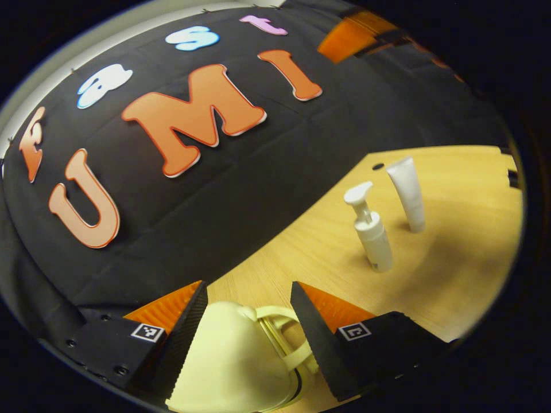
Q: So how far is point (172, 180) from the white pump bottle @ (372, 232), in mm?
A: Close to 516 millimeters.
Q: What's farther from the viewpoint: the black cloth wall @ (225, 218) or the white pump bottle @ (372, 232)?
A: the black cloth wall
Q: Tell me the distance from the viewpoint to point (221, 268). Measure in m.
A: Around 0.60 meters.
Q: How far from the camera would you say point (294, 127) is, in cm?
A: About 60 centimeters from the camera.
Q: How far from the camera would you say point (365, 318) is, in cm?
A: Looks like 8 centimeters.
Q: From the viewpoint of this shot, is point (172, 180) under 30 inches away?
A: Yes.
